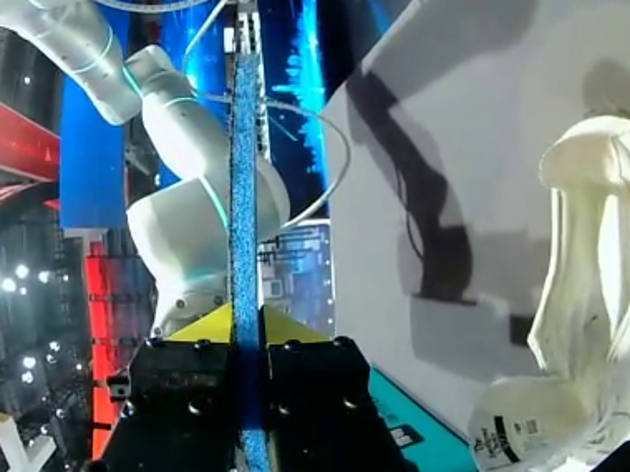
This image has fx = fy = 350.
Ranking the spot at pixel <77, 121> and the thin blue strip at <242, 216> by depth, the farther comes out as the spot at pixel <77, 121>.
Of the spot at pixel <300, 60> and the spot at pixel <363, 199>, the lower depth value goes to the spot at pixel <363, 199>.
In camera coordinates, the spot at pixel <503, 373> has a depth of 33.7 cm.
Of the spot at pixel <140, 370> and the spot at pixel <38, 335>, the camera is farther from the spot at pixel <38, 335>.
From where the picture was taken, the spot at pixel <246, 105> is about 10.1 cm away.
